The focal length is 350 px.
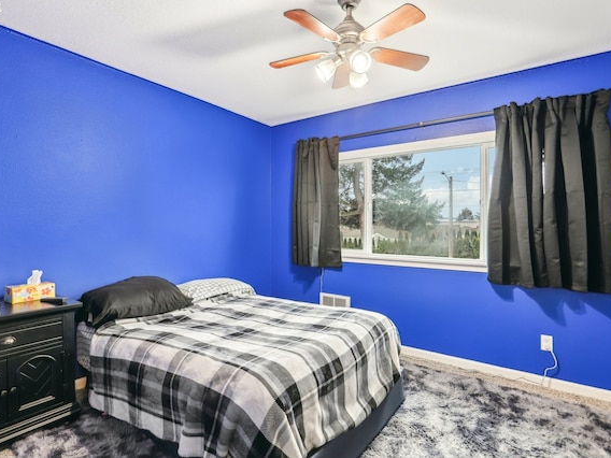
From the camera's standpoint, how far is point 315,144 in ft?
13.3

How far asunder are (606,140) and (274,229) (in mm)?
3243

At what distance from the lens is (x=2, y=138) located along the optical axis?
87.8 inches

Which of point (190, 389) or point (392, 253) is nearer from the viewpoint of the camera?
point (190, 389)

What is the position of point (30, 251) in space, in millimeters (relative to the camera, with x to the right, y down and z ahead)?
(-1890, 151, 2360)

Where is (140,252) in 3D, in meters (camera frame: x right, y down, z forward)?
(-1.45, 0.20, 3.03)

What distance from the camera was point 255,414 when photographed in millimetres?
1425

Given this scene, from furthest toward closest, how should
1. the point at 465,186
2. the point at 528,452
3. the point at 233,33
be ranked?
the point at 465,186, the point at 233,33, the point at 528,452

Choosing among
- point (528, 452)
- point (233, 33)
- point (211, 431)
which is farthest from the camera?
point (233, 33)

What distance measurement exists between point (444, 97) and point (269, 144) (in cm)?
213

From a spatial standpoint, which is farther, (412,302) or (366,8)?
(412,302)

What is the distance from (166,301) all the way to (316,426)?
5.16ft

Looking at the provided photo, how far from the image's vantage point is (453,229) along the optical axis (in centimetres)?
340

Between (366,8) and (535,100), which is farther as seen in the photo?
(535,100)

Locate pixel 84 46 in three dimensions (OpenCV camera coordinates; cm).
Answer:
(-159, -131, 249)

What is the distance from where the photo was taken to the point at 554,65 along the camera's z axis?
2822mm

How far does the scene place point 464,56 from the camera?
271 cm

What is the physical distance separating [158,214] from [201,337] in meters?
1.55

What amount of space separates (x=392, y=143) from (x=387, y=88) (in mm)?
543

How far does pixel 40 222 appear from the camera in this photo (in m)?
2.41

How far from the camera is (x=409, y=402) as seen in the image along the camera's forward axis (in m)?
2.50

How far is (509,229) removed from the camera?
9.75 ft

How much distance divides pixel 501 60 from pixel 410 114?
88 cm
